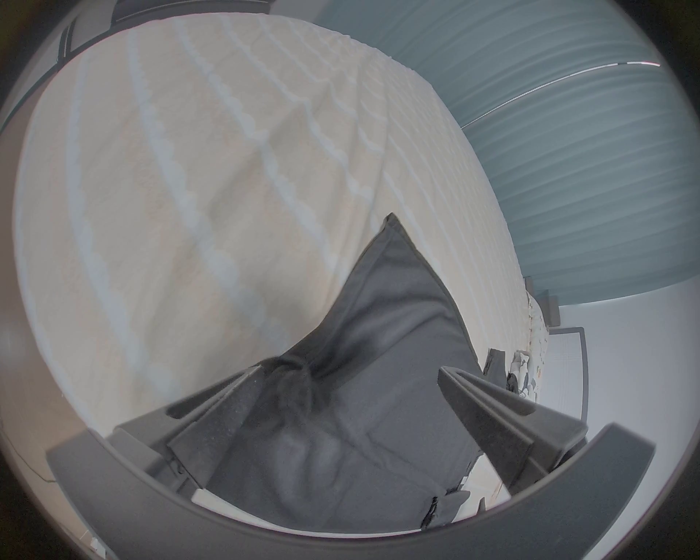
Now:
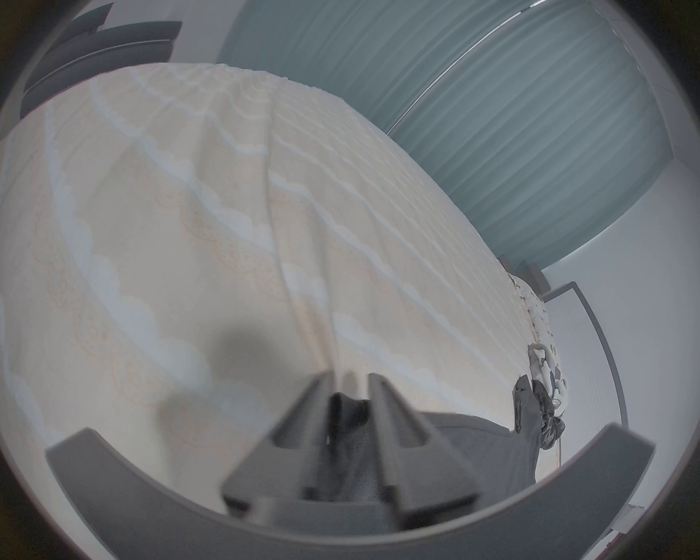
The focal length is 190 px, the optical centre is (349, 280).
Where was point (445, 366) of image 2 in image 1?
[448, 272]
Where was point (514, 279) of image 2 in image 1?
[530, 298]
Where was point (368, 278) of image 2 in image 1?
[422, 205]
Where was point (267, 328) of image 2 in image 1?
[383, 195]
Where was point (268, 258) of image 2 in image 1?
[386, 173]
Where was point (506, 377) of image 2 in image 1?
[487, 335]
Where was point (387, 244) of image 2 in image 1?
[436, 198]
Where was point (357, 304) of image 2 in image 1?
[415, 211]
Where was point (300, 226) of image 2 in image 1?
[398, 168]
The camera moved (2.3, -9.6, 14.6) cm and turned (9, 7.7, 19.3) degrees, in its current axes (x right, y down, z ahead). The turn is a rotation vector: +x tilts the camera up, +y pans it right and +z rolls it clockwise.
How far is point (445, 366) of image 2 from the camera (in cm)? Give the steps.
In image 1: (448, 272)
Lens distortion: too large to triangulate
Estimated depth ≈ 16.4 cm
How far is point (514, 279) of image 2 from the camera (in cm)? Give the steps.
In image 1: (530, 298)
Lens distortion: too large to triangulate
Estimated depth ≈ 105.4 cm
